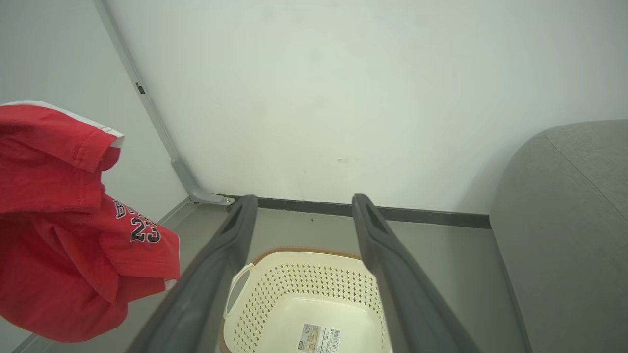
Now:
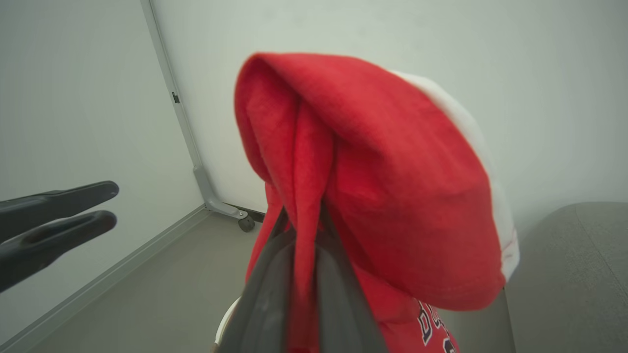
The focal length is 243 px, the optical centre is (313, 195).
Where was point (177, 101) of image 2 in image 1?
[143, 92]
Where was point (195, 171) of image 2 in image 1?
[173, 164]
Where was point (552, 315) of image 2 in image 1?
[536, 229]
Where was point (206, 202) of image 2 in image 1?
[190, 194]
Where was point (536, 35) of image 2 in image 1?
out of view
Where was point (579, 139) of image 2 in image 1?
[542, 68]
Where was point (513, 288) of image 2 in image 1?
[498, 219]
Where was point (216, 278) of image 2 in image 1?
hidden
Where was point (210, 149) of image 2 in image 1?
[186, 139]
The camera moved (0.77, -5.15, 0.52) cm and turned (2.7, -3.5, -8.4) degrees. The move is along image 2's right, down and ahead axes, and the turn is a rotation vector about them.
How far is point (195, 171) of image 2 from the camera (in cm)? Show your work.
Match in image 1: (173, 164)
Lens distortion: small
Corrected for the turn = (173, 164) rotated by (-2.7, 3.5, 8.4) degrees = (198, 158)
Shift in y = 158 - 171 = -13 px
Pixels from centre = 158 - 195 = -37 px
Depth = (focal length * move down - pixels from centre * move ahead) / shift = (243 * (-5.15) - (-37) * 0.52) / (-13) = (-1251.45 - (-19.24)) / (-13) = -1232.21 / (-13) = 94.8 cm
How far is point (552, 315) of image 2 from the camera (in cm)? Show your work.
Match in image 1: (536, 229)
Lens distortion: too large to triangulate
Depth by eye: about 32.6 cm
